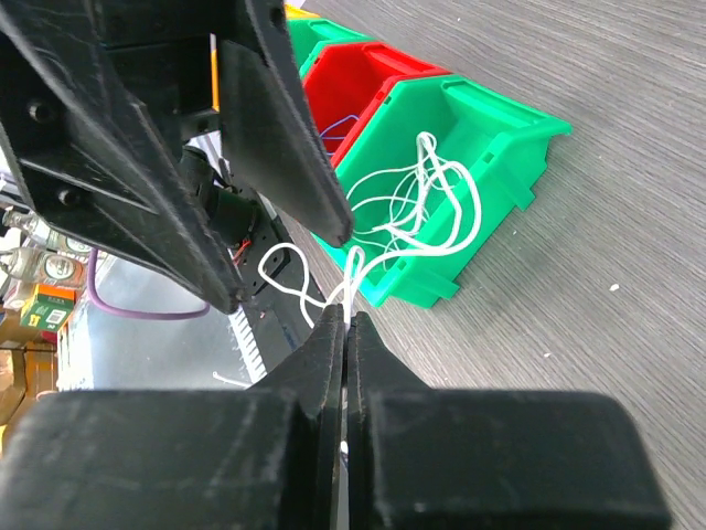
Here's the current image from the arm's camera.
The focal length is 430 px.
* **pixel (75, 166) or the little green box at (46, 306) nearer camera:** pixel (75, 166)
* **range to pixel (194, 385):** 537 mm
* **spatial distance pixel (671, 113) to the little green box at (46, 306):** 987 mm
